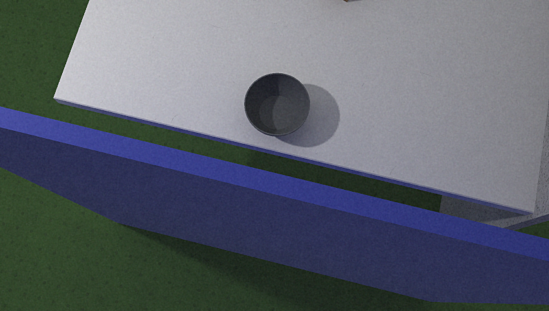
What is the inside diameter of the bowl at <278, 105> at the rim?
0.107 metres
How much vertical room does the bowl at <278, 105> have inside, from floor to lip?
0.045 metres
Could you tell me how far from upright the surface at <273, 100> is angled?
90°
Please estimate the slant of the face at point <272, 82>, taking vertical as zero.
26°
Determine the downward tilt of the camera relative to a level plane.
76°
